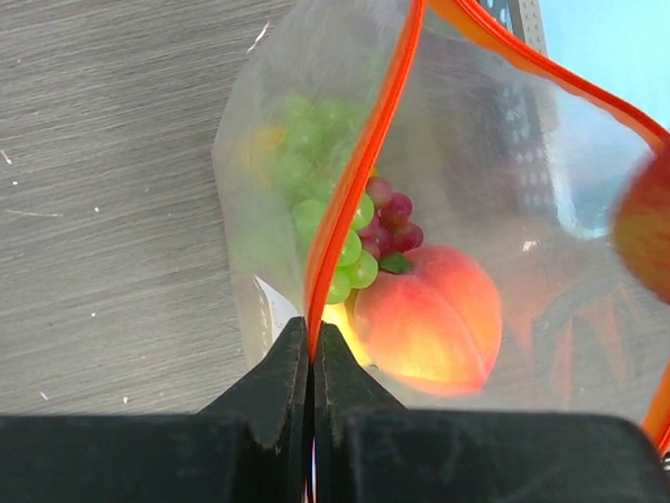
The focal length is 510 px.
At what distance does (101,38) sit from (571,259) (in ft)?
1.198

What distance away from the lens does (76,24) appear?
33.1 centimetres

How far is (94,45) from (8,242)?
14.4cm

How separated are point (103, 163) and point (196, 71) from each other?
0.289 ft

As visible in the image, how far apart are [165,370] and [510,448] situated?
35.8cm

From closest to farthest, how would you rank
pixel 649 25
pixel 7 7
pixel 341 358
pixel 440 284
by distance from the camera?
pixel 341 358
pixel 440 284
pixel 7 7
pixel 649 25

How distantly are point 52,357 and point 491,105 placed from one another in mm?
356

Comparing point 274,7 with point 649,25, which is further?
point 649,25

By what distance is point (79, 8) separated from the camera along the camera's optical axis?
0.330 metres

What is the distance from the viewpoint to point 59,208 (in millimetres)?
339

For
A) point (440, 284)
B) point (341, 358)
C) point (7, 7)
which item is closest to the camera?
point (341, 358)

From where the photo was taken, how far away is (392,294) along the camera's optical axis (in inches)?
10.50

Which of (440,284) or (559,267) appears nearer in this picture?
(440,284)

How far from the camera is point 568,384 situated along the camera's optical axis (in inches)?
15.61

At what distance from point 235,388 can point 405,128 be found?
301mm

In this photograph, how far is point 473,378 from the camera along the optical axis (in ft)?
0.874

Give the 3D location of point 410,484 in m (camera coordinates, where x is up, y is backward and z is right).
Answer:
(-0.014, -0.031, 0.005)

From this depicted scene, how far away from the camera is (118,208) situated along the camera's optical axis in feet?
1.128

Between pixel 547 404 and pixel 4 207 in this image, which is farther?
pixel 547 404

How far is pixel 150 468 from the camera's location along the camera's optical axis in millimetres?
31

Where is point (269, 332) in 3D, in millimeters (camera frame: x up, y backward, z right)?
(-58, -365, -47)

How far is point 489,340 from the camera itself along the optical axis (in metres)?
0.272

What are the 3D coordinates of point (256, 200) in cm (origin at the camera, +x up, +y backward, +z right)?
(3.4, -34.4, -5.3)
